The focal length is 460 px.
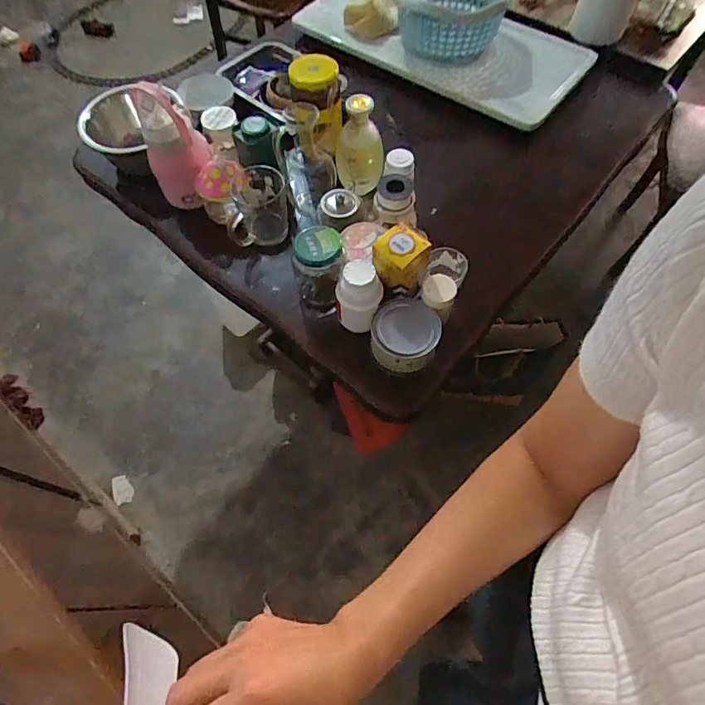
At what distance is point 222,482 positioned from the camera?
4.505 ft

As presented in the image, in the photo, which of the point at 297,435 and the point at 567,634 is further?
the point at 297,435

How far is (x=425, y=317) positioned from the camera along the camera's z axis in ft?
2.219

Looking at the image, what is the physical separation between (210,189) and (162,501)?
0.951 m

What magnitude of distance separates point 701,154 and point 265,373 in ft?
4.554

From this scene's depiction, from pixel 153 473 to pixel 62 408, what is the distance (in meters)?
0.359

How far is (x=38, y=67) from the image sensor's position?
1.779 metres

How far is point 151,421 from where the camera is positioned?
1.501 meters

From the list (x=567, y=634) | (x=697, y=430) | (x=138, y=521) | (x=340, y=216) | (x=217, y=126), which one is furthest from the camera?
(x=138, y=521)

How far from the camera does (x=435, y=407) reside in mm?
1410

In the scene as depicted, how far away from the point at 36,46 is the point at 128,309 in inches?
42.11

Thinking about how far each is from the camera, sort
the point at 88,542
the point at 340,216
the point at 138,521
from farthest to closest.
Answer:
1. the point at 138,521
2. the point at 88,542
3. the point at 340,216

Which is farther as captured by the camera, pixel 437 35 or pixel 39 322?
pixel 39 322

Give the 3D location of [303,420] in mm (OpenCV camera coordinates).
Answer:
(-155, 215, 1456)

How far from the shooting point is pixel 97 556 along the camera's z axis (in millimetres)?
1006

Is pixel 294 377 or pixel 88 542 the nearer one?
pixel 88 542

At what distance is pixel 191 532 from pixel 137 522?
15.3 cm

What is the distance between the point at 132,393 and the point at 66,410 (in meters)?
0.189

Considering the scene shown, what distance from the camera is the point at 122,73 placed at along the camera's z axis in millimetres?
1893

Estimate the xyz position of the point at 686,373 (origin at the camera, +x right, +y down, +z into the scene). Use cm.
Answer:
(15.2, 1.0, 21.0)

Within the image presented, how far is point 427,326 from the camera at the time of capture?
2.181ft

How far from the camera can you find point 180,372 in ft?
5.073

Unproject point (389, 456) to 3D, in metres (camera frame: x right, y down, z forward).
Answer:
(0.113, 0.318, 1.413)
